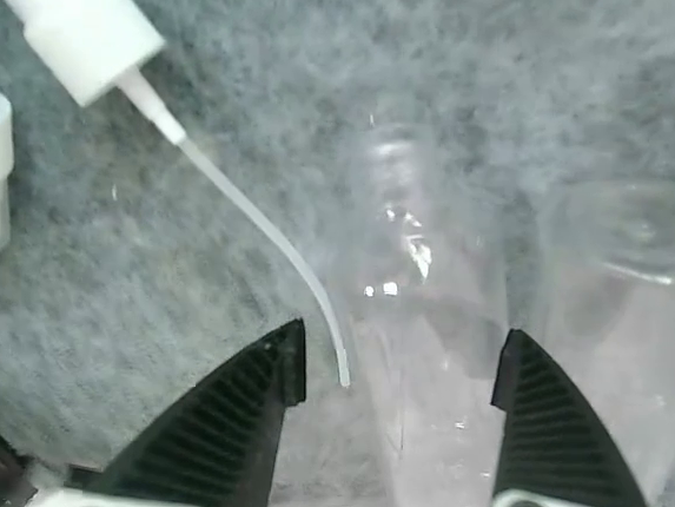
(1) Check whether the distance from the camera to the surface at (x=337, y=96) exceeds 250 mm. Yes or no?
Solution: No.
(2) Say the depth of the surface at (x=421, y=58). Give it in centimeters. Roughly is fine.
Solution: 12 cm.
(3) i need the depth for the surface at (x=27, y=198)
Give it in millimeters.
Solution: 154 mm.
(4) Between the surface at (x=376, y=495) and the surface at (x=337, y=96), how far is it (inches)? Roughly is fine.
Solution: 6 in.
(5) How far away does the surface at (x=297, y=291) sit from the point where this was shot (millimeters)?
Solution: 162 mm.
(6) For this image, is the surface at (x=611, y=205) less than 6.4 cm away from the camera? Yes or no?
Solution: No.
